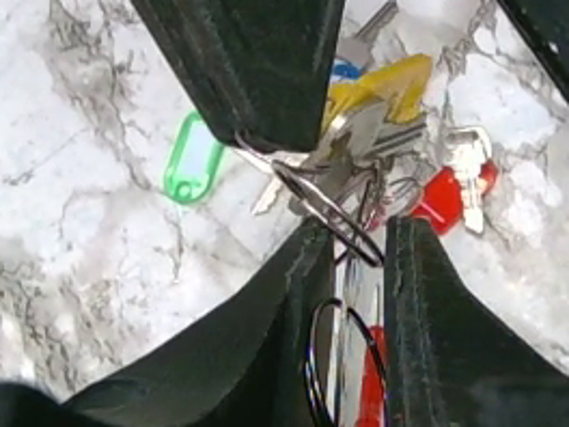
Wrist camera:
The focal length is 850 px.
Range to point x=61, y=76, in mm? 441
Find which of point x=419, y=294 and point x=89, y=124 lies farther from the camera. point x=89, y=124
Tell me if point x=91, y=397 is nearer to the camera than 40mm. True or false? false
Which sits in front relative to the camera, point x=281, y=283 or point x=498, y=302? point x=281, y=283
How far does point x=445, y=33 lie from the point of view of this shot, in mm? 409
